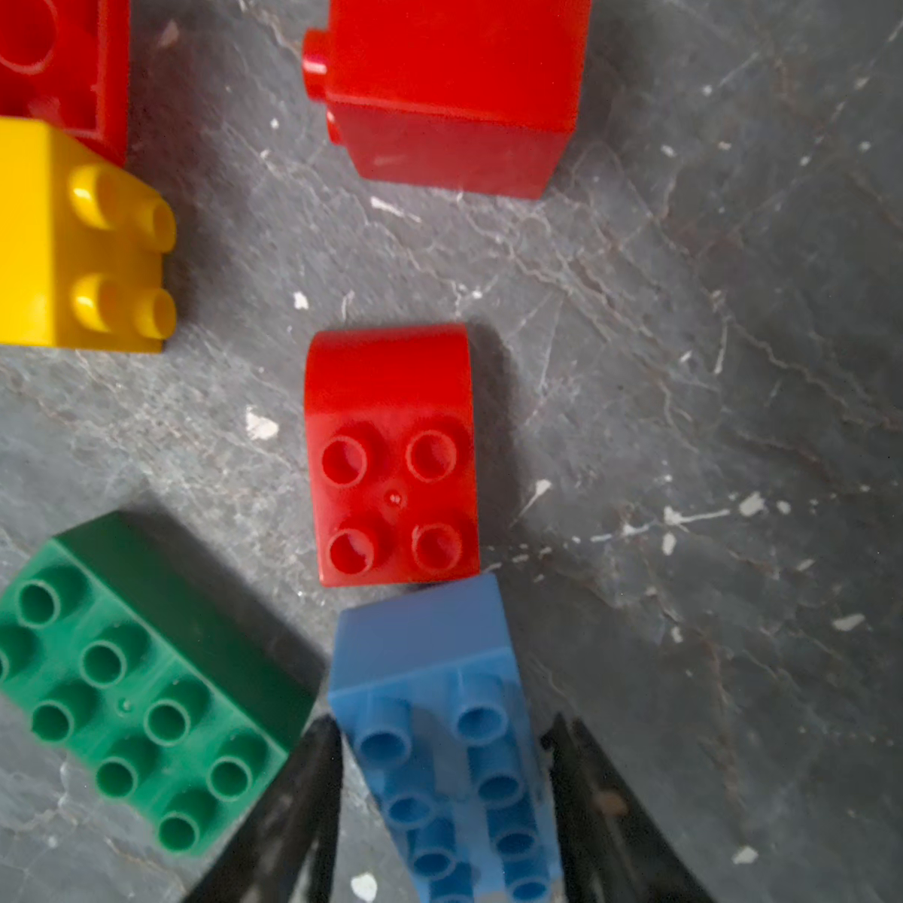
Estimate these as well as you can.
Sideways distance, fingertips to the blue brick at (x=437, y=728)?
Left by 3 millimeters.

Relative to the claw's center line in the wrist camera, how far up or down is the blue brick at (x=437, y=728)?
Up by 11 millimeters.

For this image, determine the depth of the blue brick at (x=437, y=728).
85 millimeters.

